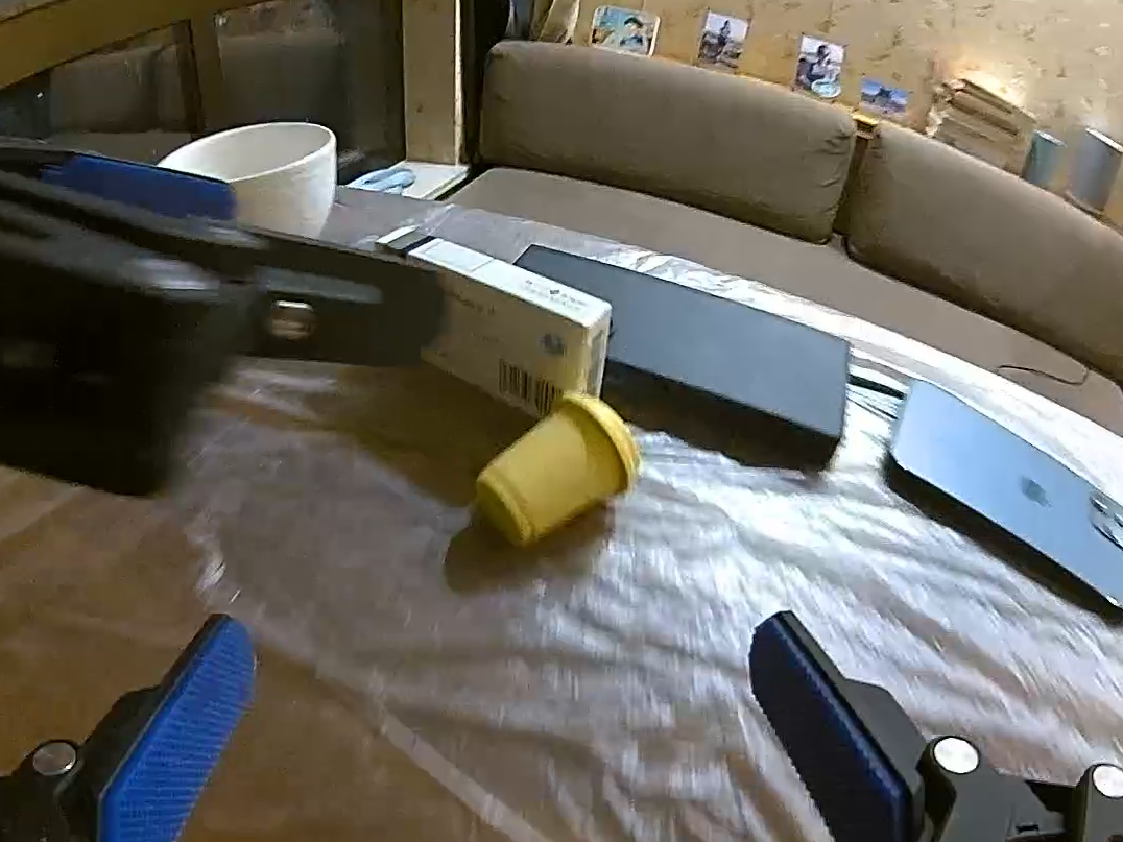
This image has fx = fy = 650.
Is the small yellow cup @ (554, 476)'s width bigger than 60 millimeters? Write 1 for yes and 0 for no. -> 0
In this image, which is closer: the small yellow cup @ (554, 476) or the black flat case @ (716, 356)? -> small yellow cup
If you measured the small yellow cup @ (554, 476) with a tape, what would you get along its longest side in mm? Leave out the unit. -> 51
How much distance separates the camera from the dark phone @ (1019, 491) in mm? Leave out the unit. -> 210
